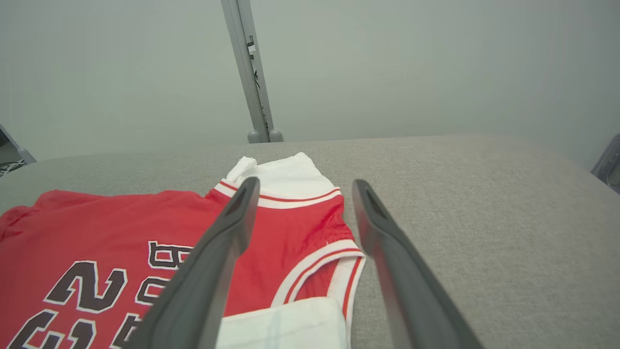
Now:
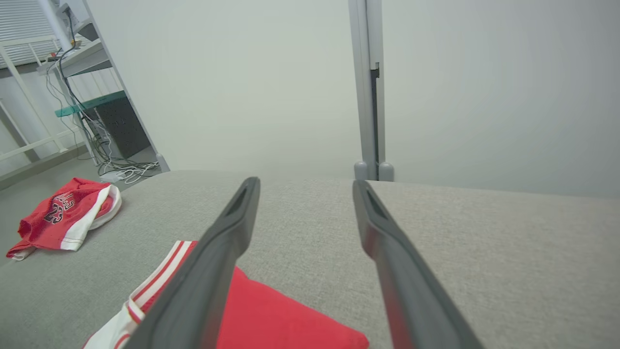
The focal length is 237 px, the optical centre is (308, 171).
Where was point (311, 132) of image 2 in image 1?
[199, 107]
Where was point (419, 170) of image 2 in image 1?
[303, 135]
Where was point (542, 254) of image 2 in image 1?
[350, 176]
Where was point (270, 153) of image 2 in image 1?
[160, 133]
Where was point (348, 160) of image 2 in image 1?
[239, 132]
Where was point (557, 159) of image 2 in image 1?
[397, 116]
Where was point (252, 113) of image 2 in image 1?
[130, 90]
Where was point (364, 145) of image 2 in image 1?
[253, 116]
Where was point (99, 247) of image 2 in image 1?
out of view
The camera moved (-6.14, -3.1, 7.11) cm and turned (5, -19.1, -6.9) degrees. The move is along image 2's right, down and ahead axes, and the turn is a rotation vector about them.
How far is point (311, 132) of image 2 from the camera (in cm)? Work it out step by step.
Same point in image 1: (199, 107)
Lens distortion: small
Corrected for the turn = (199, 107) rotated by (-5, 19.1, 6.9) degrees = (292, 126)
Parallax in x = 292 − 311 = -19 px
Pixels from centre = 292 − 308 = -16 px
Depth = (focal length × move right − pixels from centre × move ahead) / parallax = (237 × (-6.14) − (-16) × 7.11) / (-19) = (-1455.18 − (-113.76)) / (-19) = -1341.42 / (-19) = 70.6 cm
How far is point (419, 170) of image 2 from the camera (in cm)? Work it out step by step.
Same point in image 1: (303, 135)
Lens distortion: small
Corrected for the turn = (303, 135) rotated by (-5, 19.1, 6.9) degrees = (387, 159)
Parallax in x = 387 − 419 = -32 px
Pixels from centre = 387 − 308 = 79 px
Depth = (focal length × move right − pixels from centre × move ahead) / parallax = (237 × (-6.14) − 79 × 7.11) / (-32) = (-1455.18 − 561.69) / (-32) = -2016.87 / (-32) = 63.0 cm
